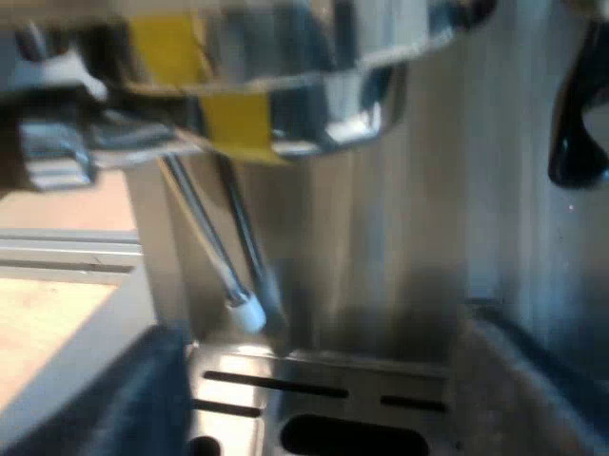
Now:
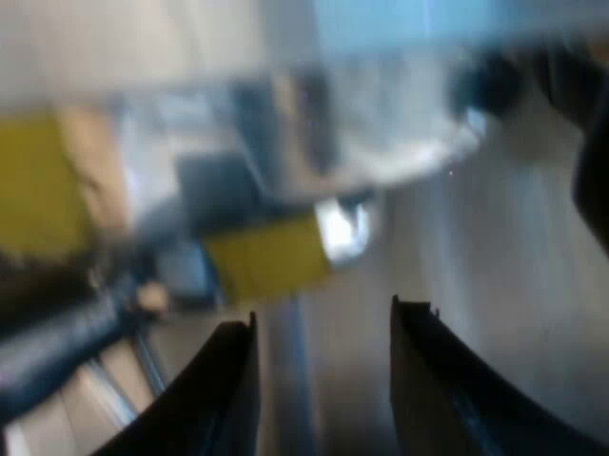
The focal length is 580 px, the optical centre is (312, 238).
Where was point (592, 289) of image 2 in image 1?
out of view
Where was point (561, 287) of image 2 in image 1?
out of view
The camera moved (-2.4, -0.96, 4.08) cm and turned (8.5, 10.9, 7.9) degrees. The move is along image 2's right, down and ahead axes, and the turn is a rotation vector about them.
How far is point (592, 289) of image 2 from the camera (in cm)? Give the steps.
In image 1: out of view, so can't triangulate
Depth ≈ 40.8 cm
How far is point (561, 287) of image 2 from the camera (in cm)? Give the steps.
In image 1: out of view, so can't triangulate
Depth ≈ 41.1 cm
